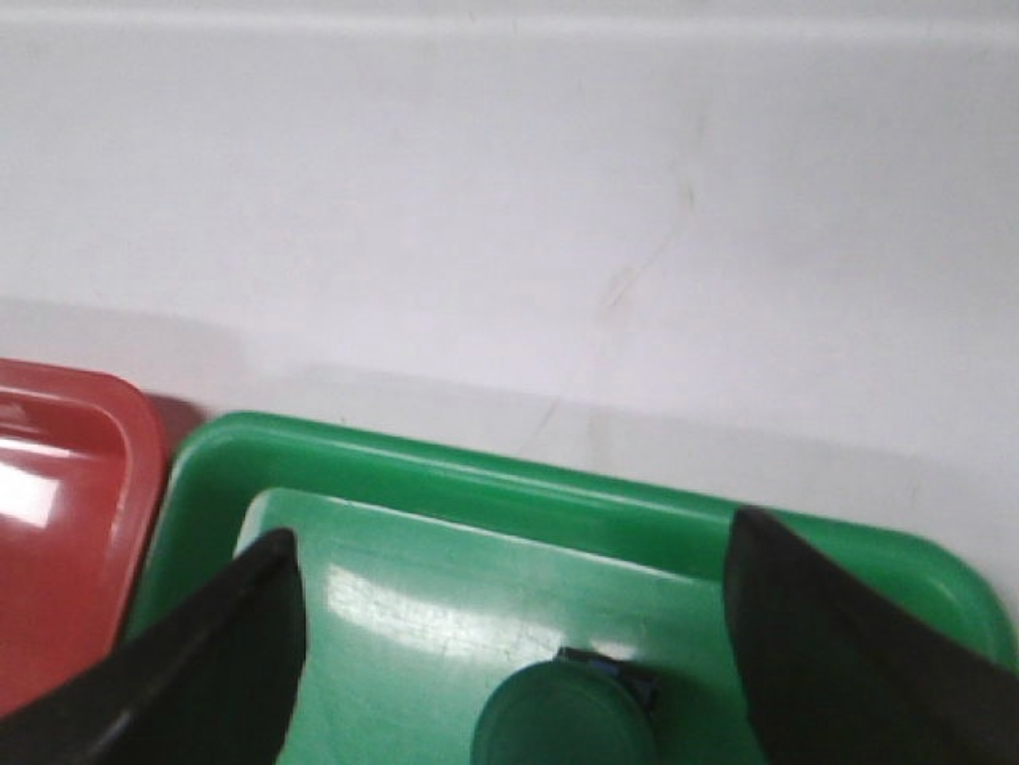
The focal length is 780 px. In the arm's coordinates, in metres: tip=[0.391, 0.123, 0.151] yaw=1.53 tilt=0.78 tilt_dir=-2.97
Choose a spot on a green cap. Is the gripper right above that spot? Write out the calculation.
Green cap: at (561, 713)
Spot straight below the gripper: (617, 636)
Gap right in the picture ≈ -0.004 m
Gap up in the picture ≈ -0.018 m
Picture right, in the arm's axes = (cos(yaw), sin(yaw)) = (cos(1.53), sin(1.53)) = (0.041, 0.999)
Picture up, in the arm's axes = (-sin(yaw), cos(yaw)) = (-0.999, 0.041)
Move = gap right × picture right + gap up × picture up = -0.004 × (0.041, 0.999) + (-0.018) × (-0.999, 0.041) = (0.018, -0.005) m
Goal = tip + move = (0.391, 0.123) + (0.018, -0.005) = (0.409, 0.118) m
Distance to move = √(0.018² + (-0.005)²) = 0.019 m
Lined up (within 0.02 m)? 0.019 < 0.02, so yes
